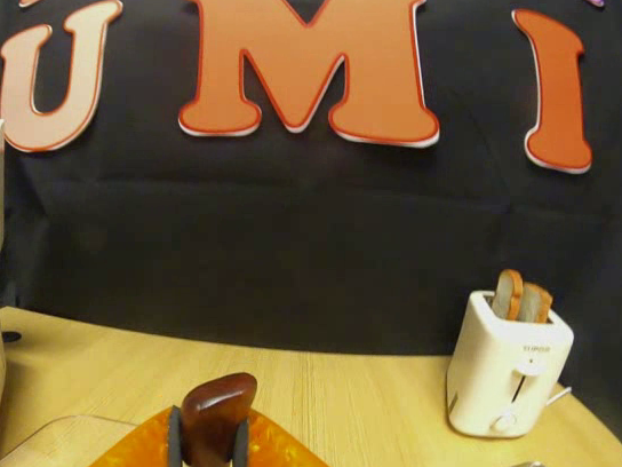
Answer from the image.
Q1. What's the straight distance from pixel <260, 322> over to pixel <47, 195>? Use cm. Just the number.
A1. 44.5

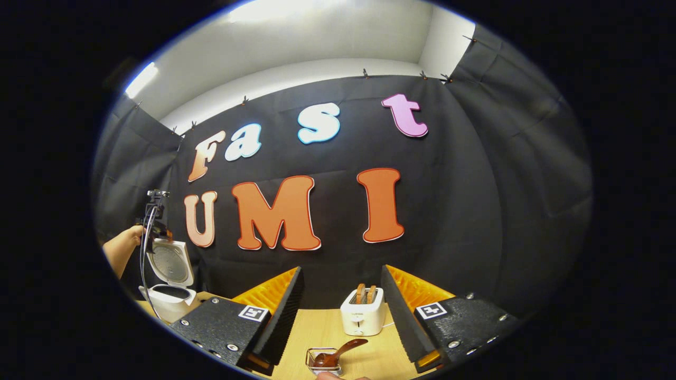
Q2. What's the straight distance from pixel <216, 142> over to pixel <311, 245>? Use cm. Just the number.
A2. 83.1

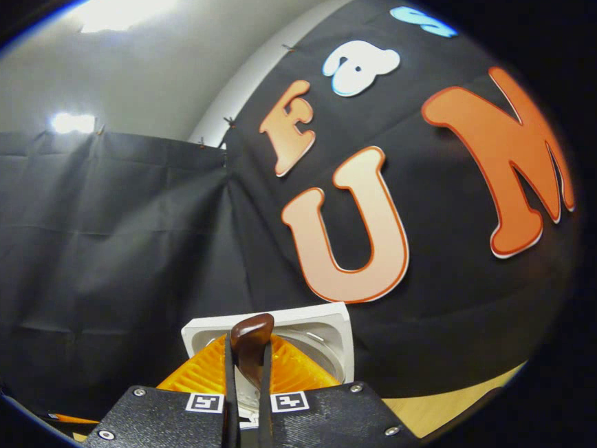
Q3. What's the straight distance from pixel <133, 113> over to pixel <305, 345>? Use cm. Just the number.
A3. 199.2

